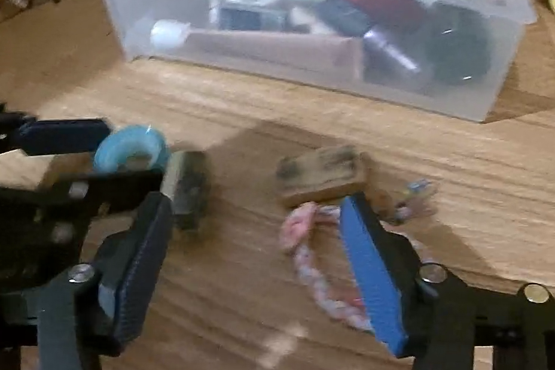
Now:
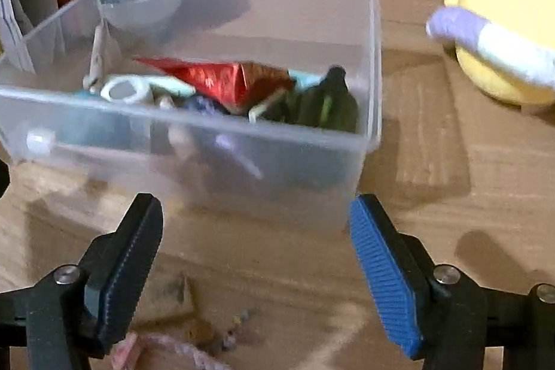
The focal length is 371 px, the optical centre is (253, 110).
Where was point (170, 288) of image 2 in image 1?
[339, 158]
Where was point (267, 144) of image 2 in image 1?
[444, 15]
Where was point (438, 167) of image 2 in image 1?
[546, 84]
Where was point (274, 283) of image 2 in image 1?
[433, 161]
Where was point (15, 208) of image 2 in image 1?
[134, 99]
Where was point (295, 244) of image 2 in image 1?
[444, 129]
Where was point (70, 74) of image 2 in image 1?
out of view
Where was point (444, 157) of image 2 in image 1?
[549, 76]
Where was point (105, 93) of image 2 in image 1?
out of view
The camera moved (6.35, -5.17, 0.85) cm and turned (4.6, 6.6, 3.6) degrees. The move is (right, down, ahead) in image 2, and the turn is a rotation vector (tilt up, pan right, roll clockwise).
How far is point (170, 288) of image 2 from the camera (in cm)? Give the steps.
In image 1: (339, 158)
Lens distortion: too large to triangulate
Depth by eye ~ 16.2 cm
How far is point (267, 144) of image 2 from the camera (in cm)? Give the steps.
In image 1: (444, 15)
Lens distortion: too large to triangulate
Depth by eye ~ 15.8 cm
